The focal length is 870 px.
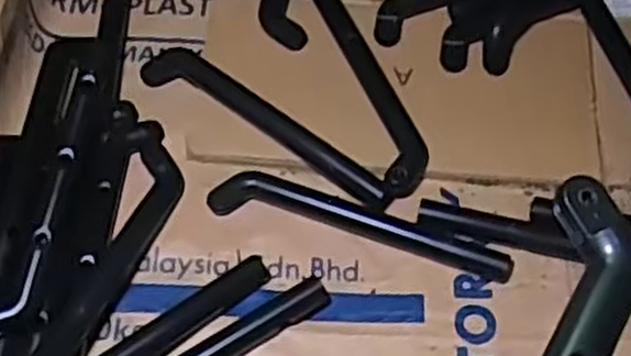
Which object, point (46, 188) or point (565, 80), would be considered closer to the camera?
point (46, 188)

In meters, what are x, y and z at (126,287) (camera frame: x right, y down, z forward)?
(-0.144, 0.084, 0.671)

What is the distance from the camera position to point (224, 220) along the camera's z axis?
70.6 cm

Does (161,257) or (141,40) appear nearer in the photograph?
(161,257)

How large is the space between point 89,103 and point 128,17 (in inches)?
5.47

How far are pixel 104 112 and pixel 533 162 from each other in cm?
35.7

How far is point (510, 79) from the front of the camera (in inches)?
30.35

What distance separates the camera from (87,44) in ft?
2.434

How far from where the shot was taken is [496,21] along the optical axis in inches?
30.36

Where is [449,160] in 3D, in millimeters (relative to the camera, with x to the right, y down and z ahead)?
(114, -14, 736)

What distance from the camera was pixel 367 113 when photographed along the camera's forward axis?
29.04 inches

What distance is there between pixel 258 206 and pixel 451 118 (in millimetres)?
186

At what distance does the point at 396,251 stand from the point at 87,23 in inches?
13.61

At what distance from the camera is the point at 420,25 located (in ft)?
2.586

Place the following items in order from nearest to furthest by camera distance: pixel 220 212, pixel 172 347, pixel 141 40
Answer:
pixel 172 347 < pixel 220 212 < pixel 141 40

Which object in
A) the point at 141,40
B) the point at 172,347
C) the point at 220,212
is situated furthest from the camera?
the point at 141,40

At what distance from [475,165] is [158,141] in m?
0.267

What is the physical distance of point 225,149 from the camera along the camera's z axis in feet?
2.403

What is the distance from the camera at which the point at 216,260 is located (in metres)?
0.693

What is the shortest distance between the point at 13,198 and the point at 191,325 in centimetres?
16.9

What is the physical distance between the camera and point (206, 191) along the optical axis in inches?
28.22

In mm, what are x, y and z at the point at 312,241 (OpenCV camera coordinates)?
(-2, 51, 700)

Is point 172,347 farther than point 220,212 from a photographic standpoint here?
No
